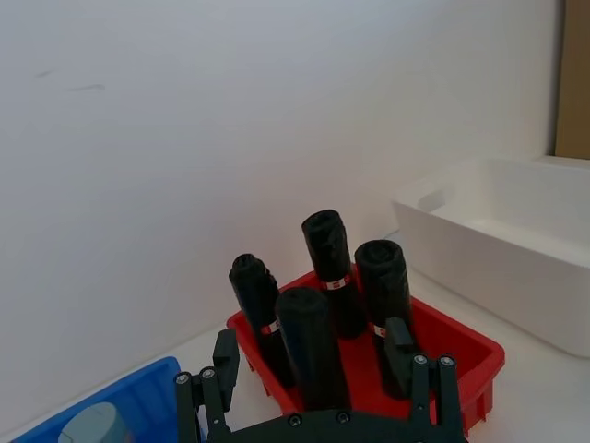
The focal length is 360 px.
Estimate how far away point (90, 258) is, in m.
0.432
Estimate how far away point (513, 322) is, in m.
0.399
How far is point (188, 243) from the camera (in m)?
0.485
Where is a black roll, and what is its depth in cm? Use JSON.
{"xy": [308, 331], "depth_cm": 26.3}
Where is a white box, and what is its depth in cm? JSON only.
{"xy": [533, 226], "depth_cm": 53.5}
